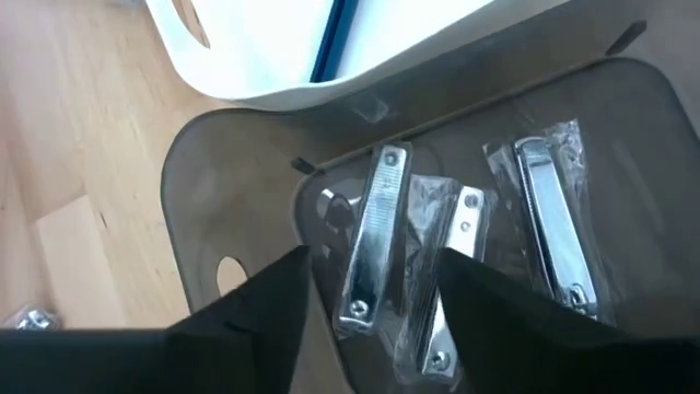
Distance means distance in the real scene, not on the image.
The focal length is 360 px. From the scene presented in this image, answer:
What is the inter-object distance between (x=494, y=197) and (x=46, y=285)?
0.816 ft

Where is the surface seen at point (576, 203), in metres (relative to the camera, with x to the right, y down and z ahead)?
(0.096, 0.002, 0.146)

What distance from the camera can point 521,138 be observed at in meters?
0.153

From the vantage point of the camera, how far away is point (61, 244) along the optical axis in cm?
20.2

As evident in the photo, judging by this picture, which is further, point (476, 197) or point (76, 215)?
point (76, 215)

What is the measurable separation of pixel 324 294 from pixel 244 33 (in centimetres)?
14.1

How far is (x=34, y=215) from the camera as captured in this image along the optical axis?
0.209 meters

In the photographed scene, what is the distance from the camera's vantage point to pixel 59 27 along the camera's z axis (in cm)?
22.0

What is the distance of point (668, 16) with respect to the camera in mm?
139

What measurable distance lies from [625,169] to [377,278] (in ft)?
0.366

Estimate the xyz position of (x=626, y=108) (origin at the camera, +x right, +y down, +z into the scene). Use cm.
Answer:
(11.6, -3.7, 14.5)

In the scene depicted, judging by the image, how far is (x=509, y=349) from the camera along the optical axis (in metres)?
0.067

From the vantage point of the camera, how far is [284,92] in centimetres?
10.5

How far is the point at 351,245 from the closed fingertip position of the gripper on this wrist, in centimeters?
4.5

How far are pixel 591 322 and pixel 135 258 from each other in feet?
0.671

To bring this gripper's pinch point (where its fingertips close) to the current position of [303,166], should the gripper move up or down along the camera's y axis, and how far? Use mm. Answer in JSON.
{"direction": "up", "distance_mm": 33}

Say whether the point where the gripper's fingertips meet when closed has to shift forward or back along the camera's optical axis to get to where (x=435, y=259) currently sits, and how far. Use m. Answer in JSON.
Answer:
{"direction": "forward", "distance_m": 0.046}

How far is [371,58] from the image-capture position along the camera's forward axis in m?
0.169

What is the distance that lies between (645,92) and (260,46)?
0.176 m

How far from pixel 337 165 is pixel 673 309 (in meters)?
0.149

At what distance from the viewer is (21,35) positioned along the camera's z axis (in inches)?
8.92

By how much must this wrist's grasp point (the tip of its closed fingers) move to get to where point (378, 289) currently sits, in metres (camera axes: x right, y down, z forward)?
(0.002, 0.020, 0.039)

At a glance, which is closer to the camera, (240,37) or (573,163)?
(573,163)

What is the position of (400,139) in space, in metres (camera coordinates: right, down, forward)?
(0.024, -0.027, 0.163)

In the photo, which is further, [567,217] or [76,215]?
[76,215]
